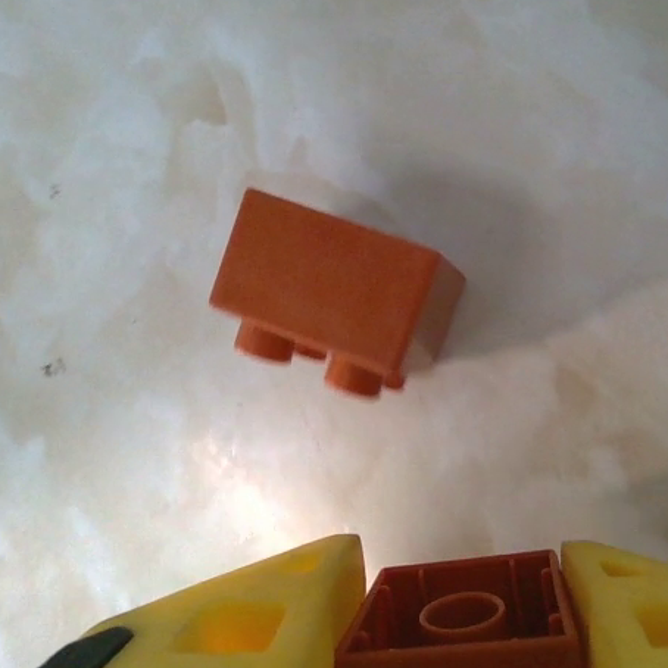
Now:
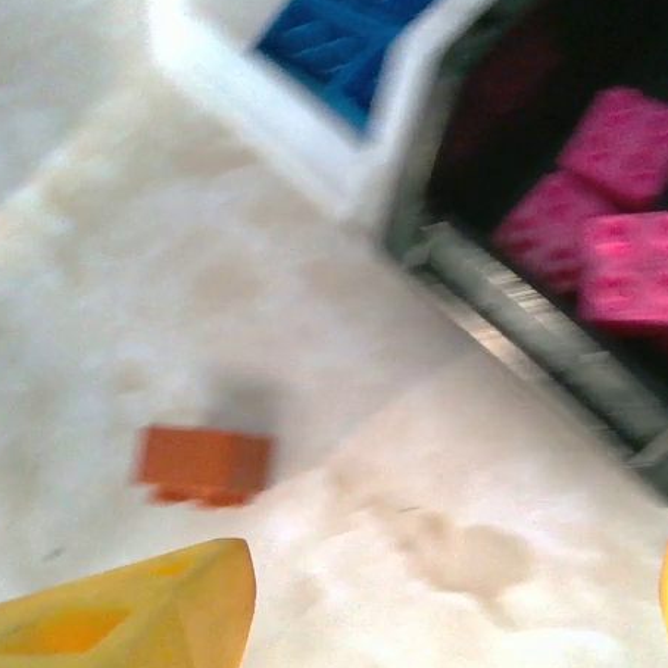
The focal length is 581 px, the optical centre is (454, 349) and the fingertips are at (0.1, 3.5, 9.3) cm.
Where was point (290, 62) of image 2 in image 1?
out of view
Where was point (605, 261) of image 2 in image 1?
out of view
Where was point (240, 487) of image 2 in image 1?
[400, 360]
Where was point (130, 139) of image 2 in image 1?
out of view
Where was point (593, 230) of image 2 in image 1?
out of view
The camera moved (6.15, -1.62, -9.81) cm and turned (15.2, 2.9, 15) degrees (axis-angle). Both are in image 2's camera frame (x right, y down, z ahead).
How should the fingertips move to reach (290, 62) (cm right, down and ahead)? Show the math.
Same point in image 1: out of view, so can't triangulate
Depth by eye ≈ 21.7 cm
Right of the camera = (x - centre x) · depth / focal length = (290 - 454) · 21.7 / 581 = -6.1 cm
Down from the camera = (y - centre y) · depth / focal length = (62 - 349) · 21.7 / 581 = -10.7 cm
Offset = (right, down, depth) - fingertips = (-6.1, -10.7, 21.7) - (0.1, 3.5, 9.3) = (-6.2, -14.2, 12.4) cm
Would closing now pinch that exact spot? no
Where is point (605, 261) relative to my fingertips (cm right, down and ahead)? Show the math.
Same point in image 1: out of view, so can't triangulate
Depth by eye ≈ 16.2 cm
Right of the camera = (x - centre x) · depth / focal length = (605 - 454) · 16.2 / 581 = 4.2 cm
Down from the camera = (y - centre y) · depth / focal length = (261 - 349) · 16.2 / 581 = -2.5 cm
Offset = (right, down, depth) - fingertips = (4.2, -2.5, 16.2) - (0.1, 3.5, 9.3) = (4.1, -6.0, 6.9) cm
Would closing now pinch that exact spot? no
